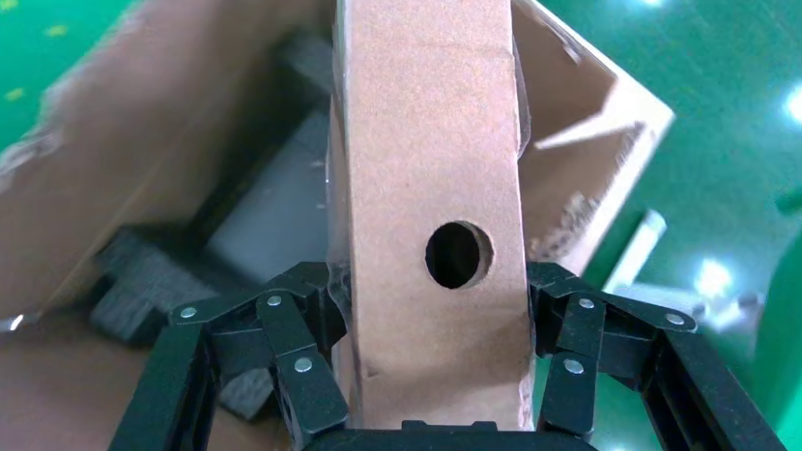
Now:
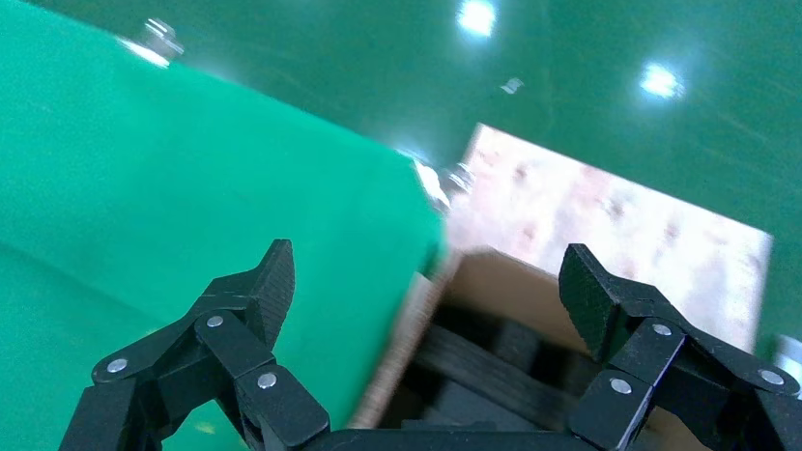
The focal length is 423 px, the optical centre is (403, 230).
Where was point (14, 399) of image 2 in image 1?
out of view
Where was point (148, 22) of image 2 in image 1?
out of view
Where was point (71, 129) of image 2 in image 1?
out of view
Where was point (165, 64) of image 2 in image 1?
out of view
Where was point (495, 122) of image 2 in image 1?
out of view
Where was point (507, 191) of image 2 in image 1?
out of view
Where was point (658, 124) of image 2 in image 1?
out of view
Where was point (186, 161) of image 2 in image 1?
out of view
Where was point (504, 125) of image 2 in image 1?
out of view
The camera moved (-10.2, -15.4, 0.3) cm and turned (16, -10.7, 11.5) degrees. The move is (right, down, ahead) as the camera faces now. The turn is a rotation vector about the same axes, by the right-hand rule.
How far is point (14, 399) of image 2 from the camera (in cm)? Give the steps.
Match in image 1: out of view, so can't triangulate
Depth ~ 51.5 cm
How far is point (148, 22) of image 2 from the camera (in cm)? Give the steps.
Match in image 1: out of view, so can't triangulate
Depth ~ 66.4 cm
